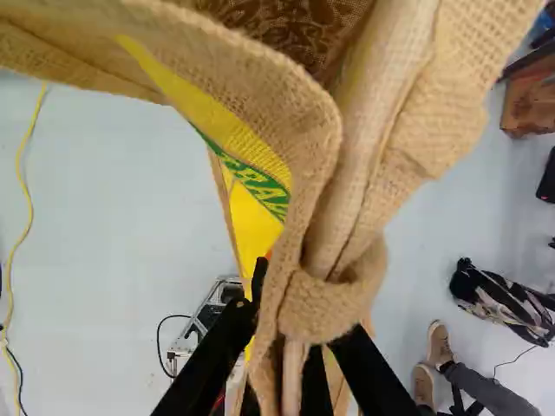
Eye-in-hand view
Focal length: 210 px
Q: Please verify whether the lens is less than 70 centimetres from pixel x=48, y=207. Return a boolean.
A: false
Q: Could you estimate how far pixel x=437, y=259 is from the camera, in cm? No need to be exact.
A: Maybe 117 centimetres.
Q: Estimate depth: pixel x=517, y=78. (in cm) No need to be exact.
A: Roughly 97 centimetres.
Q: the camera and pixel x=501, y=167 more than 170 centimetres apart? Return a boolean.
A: false
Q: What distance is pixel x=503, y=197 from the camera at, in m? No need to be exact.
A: Its depth is about 1.12 metres.
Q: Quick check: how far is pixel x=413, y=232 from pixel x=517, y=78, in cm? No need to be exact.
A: The distance is about 92 centimetres.
